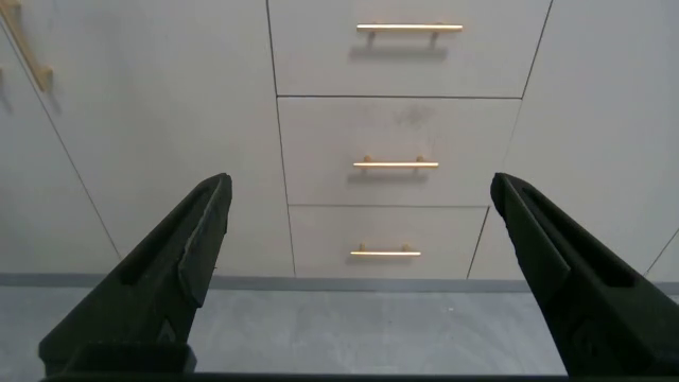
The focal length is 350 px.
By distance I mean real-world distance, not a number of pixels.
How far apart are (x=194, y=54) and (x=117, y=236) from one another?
0.472m

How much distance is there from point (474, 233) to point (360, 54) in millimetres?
451

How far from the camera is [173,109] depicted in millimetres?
588

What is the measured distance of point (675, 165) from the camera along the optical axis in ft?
2.133

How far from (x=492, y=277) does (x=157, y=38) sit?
0.838m

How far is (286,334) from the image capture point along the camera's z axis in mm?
820

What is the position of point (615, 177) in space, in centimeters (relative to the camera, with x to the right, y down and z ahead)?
(53.9, -2.4, 66.4)

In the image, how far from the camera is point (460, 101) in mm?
573

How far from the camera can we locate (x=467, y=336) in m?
0.811

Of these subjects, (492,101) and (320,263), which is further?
(320,263)

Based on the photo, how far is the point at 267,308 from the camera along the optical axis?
34.15 inches

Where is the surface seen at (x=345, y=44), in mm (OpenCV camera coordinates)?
(12, -221, 522)

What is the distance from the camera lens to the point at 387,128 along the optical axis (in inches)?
23.61

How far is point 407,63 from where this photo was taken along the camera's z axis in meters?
0.537

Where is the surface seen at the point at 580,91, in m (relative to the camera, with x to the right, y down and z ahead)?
(0.401, -0.162, 0.565)

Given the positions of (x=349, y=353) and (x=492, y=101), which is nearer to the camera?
(x=492, y=101)

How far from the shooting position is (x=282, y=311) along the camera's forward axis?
861 millimetres

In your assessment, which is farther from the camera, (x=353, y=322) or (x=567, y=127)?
(x=353, y=322)

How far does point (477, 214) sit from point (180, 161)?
0.596 meters

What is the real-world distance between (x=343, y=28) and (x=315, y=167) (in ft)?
0.804

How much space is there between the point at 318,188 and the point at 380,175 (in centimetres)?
12.1
